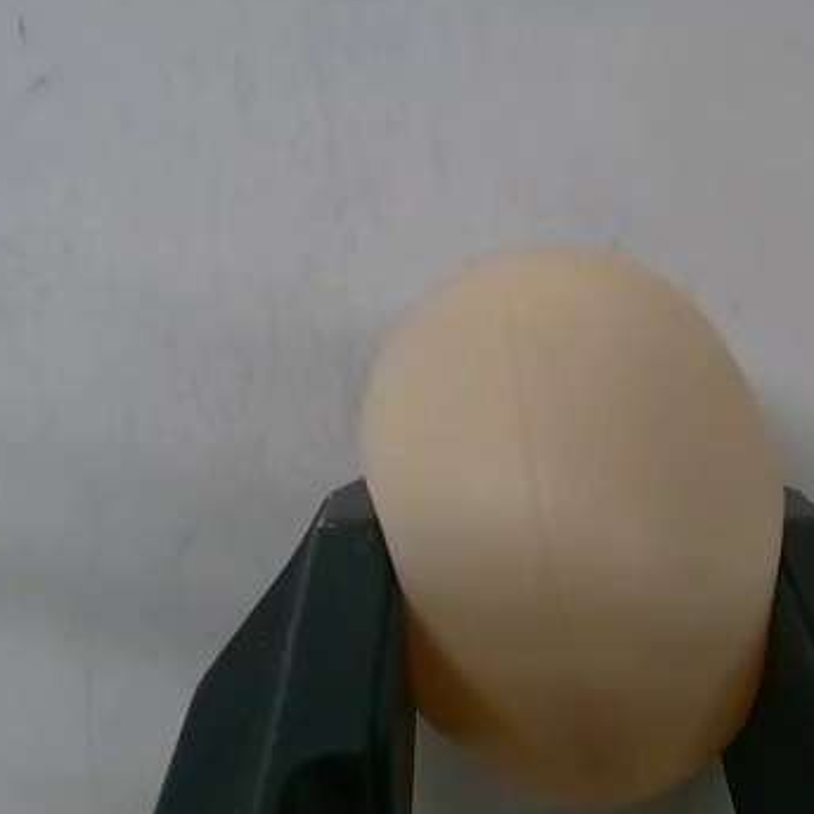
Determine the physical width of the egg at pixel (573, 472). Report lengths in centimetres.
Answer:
3.3 cm
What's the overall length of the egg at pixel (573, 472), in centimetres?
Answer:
4.8 cm
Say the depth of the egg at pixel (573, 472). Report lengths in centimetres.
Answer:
7.0 cm
